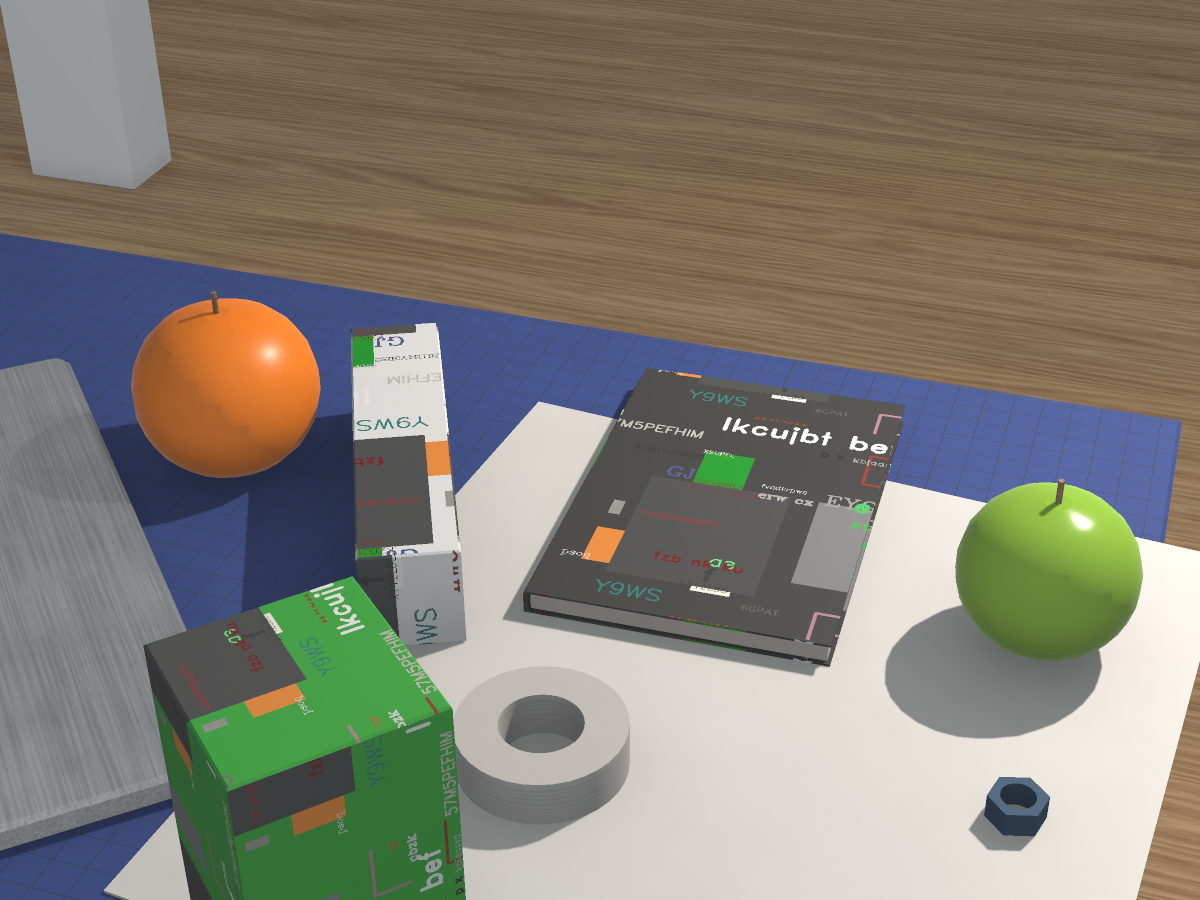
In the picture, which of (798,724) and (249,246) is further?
(249,246)

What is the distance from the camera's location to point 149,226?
113.49 inches

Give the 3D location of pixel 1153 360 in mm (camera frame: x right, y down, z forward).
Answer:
(751, -121, 2510)

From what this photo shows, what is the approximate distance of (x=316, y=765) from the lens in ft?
1.706

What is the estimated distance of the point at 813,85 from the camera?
131.35 inches

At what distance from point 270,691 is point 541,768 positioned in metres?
0.144

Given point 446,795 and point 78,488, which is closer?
point 446,795

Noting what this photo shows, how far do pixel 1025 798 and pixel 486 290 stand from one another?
6.854 ft

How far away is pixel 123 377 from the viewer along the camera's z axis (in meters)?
0.926

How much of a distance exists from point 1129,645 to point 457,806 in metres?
0.315

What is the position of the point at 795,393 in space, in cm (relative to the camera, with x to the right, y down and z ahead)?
(9.3, -2.7, 88.4)

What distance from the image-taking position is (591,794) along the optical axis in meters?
0.660

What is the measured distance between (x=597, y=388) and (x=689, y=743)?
0.261m

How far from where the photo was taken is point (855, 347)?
8.356 feet

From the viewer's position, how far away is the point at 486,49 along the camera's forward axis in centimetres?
350.1

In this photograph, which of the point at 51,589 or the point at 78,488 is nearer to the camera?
the point at 51,589

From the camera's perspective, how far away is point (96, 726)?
0.688 m
